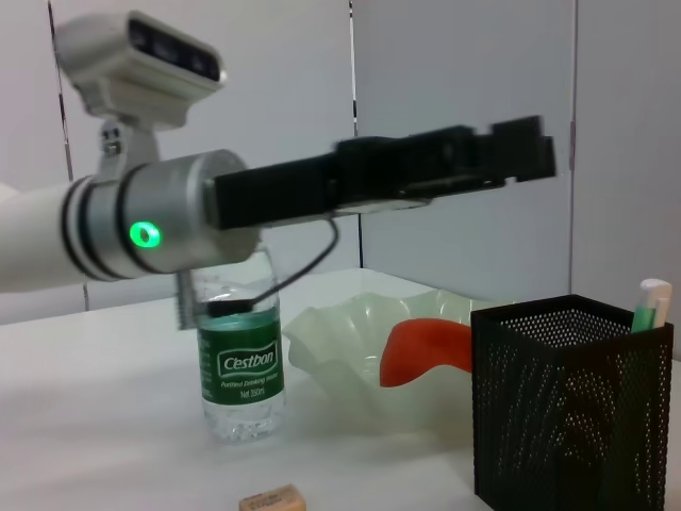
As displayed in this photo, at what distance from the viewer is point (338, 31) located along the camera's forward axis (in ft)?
3.15

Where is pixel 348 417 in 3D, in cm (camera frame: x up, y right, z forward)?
(-12.0, 0.1, 48.0)

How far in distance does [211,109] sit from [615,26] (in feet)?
1.73

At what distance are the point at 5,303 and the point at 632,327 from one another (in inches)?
29.82

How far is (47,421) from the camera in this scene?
50.4cm

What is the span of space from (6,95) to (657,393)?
30.50 inches

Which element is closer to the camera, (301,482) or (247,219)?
(247,219)

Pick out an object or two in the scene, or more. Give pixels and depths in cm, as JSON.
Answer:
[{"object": "pen holder", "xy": [570, 411], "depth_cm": 29.7}]

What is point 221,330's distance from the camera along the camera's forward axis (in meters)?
0.43

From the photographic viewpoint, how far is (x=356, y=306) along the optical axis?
59.7 centimetres

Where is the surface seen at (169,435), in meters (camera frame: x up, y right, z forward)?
(-0.129, -0.129, 0.469)

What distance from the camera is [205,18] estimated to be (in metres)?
0.87

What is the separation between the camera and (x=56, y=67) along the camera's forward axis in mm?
805

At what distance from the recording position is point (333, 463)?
41.7 centimetres

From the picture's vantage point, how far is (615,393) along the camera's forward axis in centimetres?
30.5

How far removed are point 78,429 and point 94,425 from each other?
0.01 meters

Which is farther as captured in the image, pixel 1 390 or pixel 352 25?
pixel 352 25
